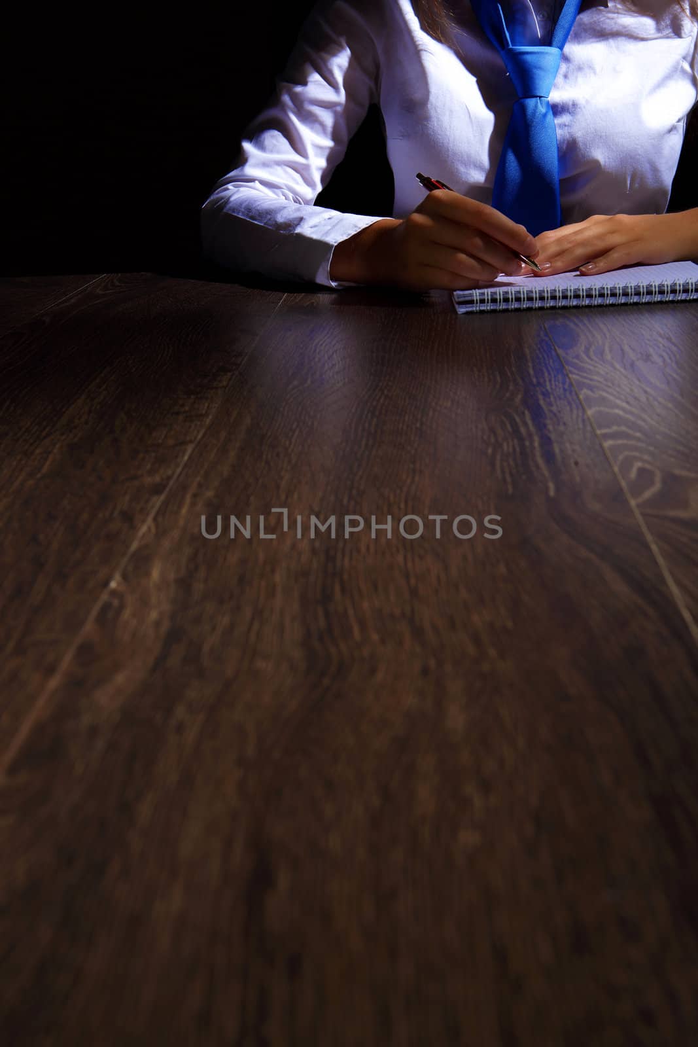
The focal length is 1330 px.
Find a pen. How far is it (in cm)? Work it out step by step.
Location: (444, 186)
Opposite edges: (418, 171), (541, 271)
Size in pixels = √((541 − 418)² + (271 − 171)²) = 159 px
Physical size ≈ 12.5 cm
Distance = focal length × physical size ÷ size in pixels = 1330 × 12.5 ÷ 159 = 104.6 cm
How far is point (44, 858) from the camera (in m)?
0.53
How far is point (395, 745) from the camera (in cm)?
55.4
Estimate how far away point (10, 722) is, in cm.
57.2
